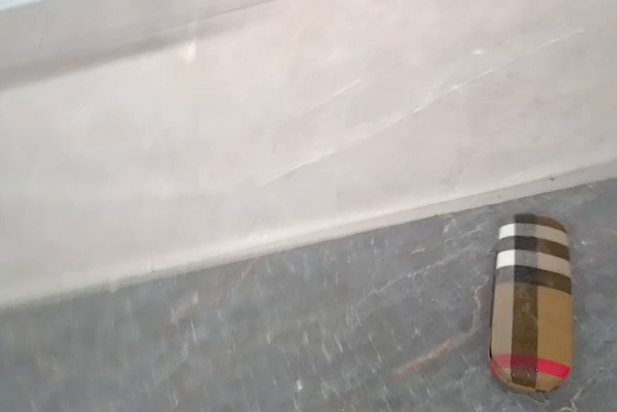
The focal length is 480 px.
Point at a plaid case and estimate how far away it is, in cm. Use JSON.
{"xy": [532, 303], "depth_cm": 35.8}
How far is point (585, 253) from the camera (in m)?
0.422
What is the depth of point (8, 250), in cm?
53.5
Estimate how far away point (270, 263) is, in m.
0.481
